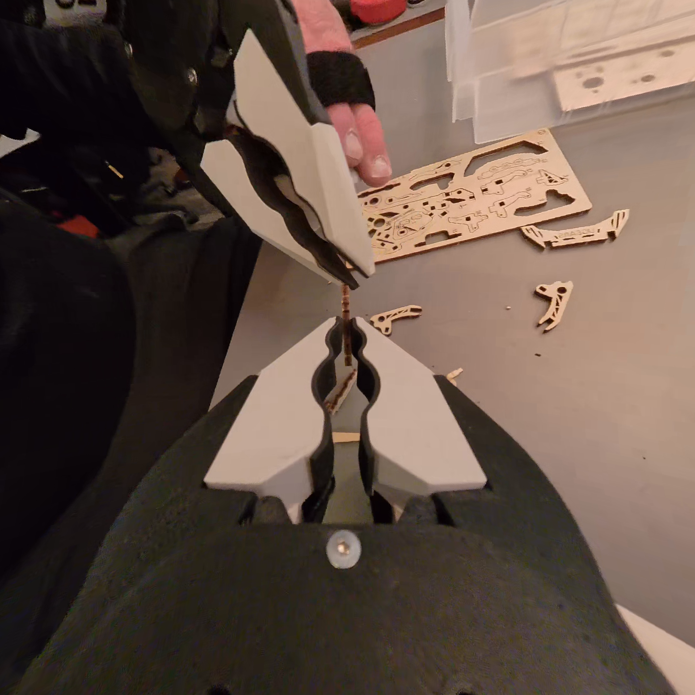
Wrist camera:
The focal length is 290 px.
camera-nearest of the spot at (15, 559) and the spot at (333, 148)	the spot at (333, 148)
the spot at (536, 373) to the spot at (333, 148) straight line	15.3 centimeters
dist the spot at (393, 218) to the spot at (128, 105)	24.7 centimeters
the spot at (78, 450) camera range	21.8 centimeters
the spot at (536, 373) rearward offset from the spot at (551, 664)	12.3 centimeters
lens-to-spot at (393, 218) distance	23.9 centimeters
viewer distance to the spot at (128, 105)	25.0 centimeters
